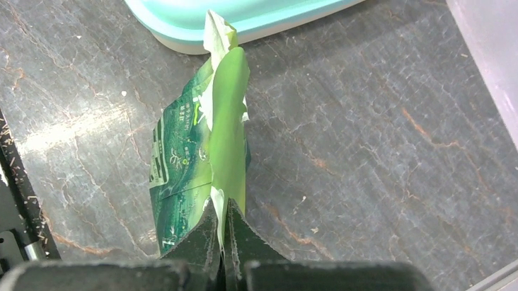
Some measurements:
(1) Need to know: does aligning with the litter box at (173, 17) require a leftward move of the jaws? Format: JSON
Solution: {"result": true}
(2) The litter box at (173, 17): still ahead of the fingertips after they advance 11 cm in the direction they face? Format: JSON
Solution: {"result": true}
